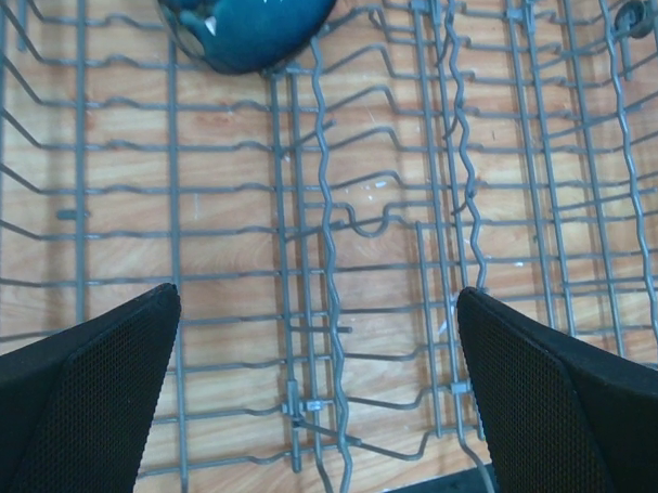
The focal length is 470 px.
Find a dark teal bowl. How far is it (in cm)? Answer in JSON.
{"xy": [244, 18], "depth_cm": 25.4}
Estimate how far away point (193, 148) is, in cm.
31.6
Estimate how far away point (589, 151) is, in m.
0.383
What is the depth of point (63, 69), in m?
0.305
